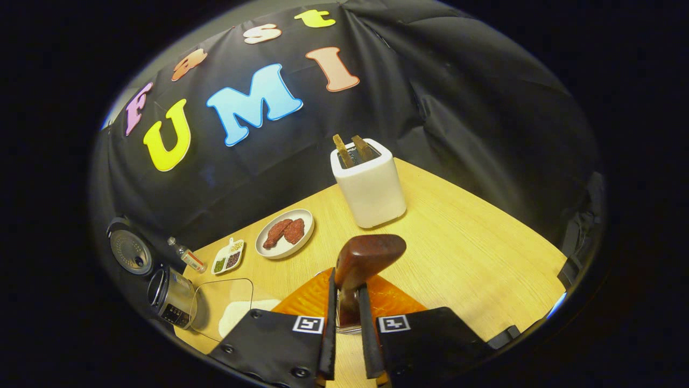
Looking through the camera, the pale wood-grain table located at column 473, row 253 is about 216 mm away.
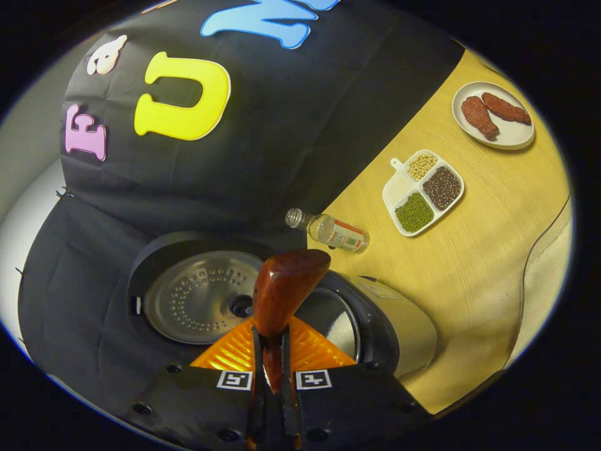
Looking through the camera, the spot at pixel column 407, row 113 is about 418 mm away.
